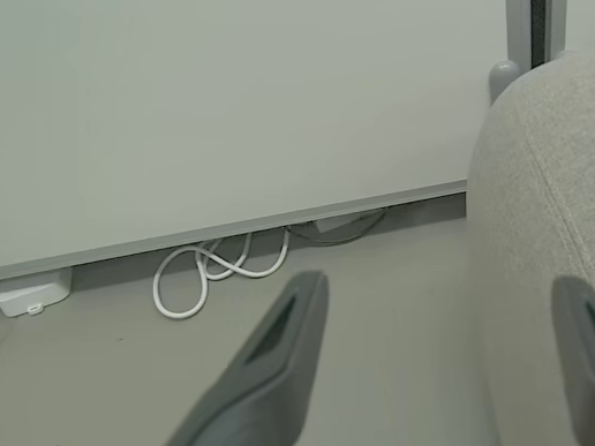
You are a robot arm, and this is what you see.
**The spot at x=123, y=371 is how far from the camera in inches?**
Maybe 29.8 inches.

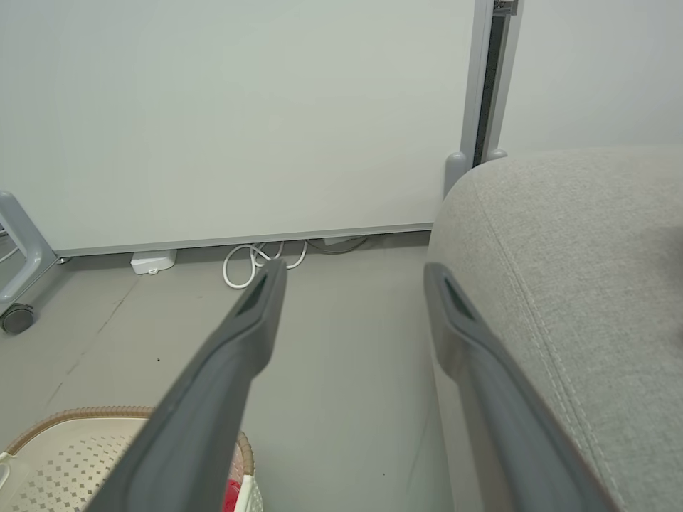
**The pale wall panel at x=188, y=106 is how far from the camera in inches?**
Maybe 24.3 inches.

